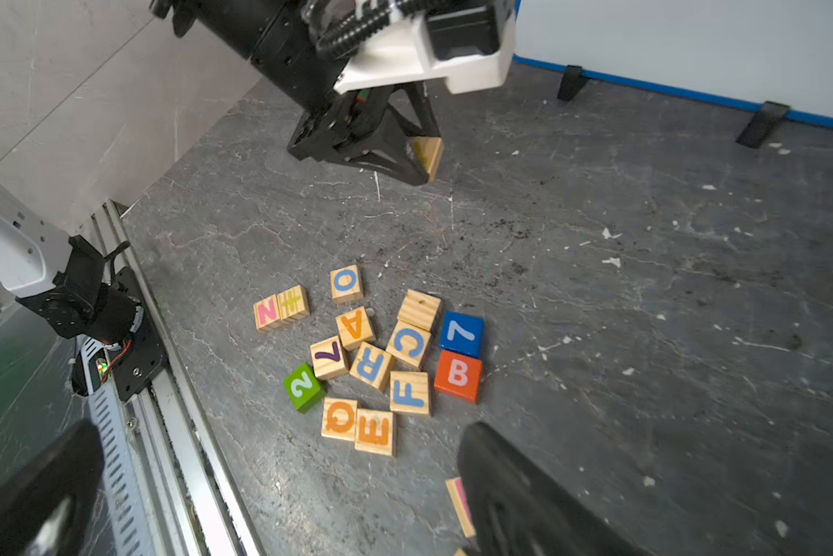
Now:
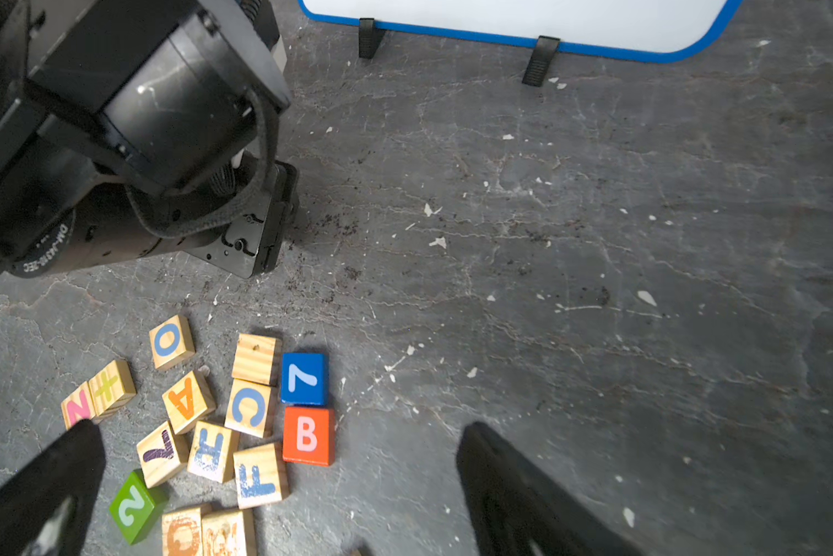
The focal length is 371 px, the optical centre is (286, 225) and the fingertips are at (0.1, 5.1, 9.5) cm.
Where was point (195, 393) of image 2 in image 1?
[364, 321]
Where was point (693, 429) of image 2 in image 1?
out of view
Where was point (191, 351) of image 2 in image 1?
[362, 294]
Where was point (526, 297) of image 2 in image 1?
[702, 324]
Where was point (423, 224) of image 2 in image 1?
[599, 244]
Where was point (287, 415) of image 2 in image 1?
[443, 356]
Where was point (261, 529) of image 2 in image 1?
[402, 434]
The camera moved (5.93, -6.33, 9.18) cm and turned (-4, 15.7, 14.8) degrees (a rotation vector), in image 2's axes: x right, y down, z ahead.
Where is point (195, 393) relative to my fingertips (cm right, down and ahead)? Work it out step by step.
Same point in image 1: (364, 321)
Lens distortion: small
Without the rotation = (364, 321) rotated by (4, -15.7, -14.8) degrees = (280, 283)
Parallax in y = 283 - 393 = -110 px
Pixels from centre = 283 - 225 = 58 px
Depth = (focal length * move down - pixels from centre * move ahead) / parallax = (371 * (-6.33) - 58 * 9.18) / (-110) = (-2348.43 - 532.44) / (-110) = -2880.87 / (-110) = 26.2 cm
Right of the camera: about -6.4 cm
Down from the camera: about 11.0 cm
From the fingertips = (right, down, depth) - fingertips = (-6.4, 11.0, 26.2) - (0.1, 5.1, 9.5) = (-6.5, 5.9, 16.7) cm
Would closing now pinch that exact spot? no
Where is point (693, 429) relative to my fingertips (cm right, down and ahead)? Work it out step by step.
Same point in image 1: out of view, so can't triangulate
Depth: about 18.4 cm
Right of the camera: about 20.3 cm
Down from the camera: about 9.4 cm
From the fingertips = (right, down, depth) - fingertips = (20.3, 9.4, 18.4) - (0.1, 5.1, 9.5) = (20.2, 4.3, 8.9) cm
Would closing now pinch that exact spot? no
